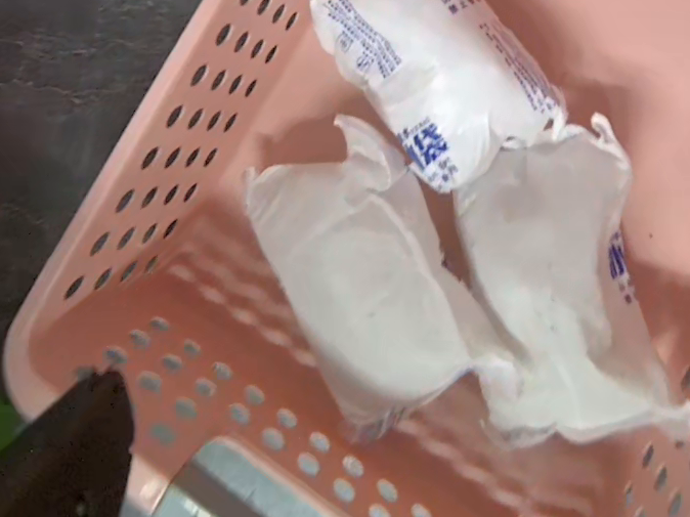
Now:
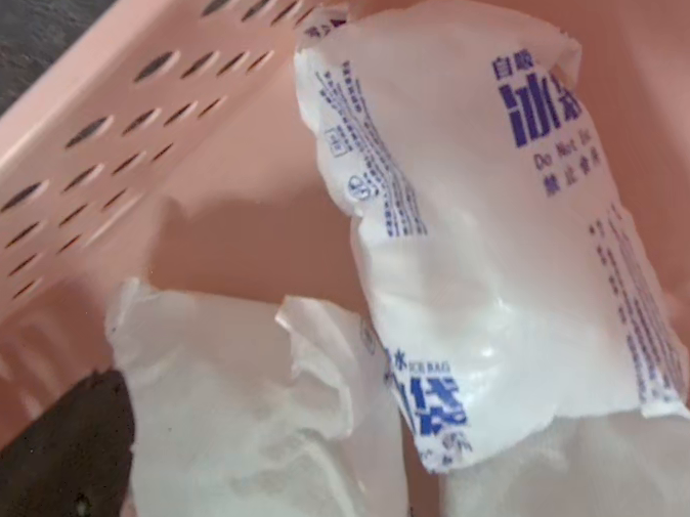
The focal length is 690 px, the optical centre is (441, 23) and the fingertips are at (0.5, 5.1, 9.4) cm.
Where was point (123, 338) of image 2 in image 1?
[254, 206]
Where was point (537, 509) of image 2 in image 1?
[508, 204]
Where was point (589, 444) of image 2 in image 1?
[529, 168]
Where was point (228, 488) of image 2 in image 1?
[332, 231]
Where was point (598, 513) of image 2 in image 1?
[538, 191]
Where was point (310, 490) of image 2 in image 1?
[377, 219]
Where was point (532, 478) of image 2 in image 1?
[503, 193]
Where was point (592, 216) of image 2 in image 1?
[480, 21]
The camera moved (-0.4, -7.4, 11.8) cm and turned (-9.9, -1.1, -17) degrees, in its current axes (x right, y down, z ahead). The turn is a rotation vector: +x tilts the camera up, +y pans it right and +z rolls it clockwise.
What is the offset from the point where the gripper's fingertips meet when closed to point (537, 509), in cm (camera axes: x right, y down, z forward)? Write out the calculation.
Match in image 1: (508, 204)
Lens distortion: small
Corrected for the turn = (508, 204) rotated by (9.9, 1.1, 17) degrees = (482, 96)
Parallax in y = 96 - 509 = -413 px
Pixels from centre = 96 - 23 = 73 px
Depth = (focal length * move down - pixels from centre * move ahead) / parallax = (690 * (-7.4) - 73 * 11.8) / (-413) = (-5106 - 861.4) / (-413) = -5967.4 / (-413) = 14.4 cm
Right of the camera ≈ 2.0 cm
Down from the camera ≈ 9.4 cm
From the fingertips = (right, down, depth) - fingertips = (2.0, 9.4, 14.4) - (0.5, 5.1, 9.4) = (1.5, 4.3, 5.0) cm
If I closed now, would that point be between the fingertips? no
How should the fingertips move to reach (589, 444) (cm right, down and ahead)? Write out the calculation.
Match in image 1: (529, 168)
Lens distortion: small
Corrected for the turn = (529, 168) rotated by (9.9, 1.1, 17) degrees = (512, 69)
Parallax in y = 69 - 444 = -375 px
Pixels from centre = 69 - 23 = 46 px
Depth = (focal length * move down - pixels from centre * move ahead) / parallax = (690 * (-7.4) - 46 * 11.8) / (-375) = (-5106 - 542.8) / (-375) = -5648.8 / (-375) = 15.1 cm
Right of the camera ≈ 3.2 cm
Down from the camera ≈ 8.6 cm
From the fingertips = (right, down, depth) - fingertips = (3.2, 8.6, 15.1) - (0.5, 5.1, 9.4) = (2.7, 3.5, 5.7) cm
If I closed now, would that point be between the fingertips? no
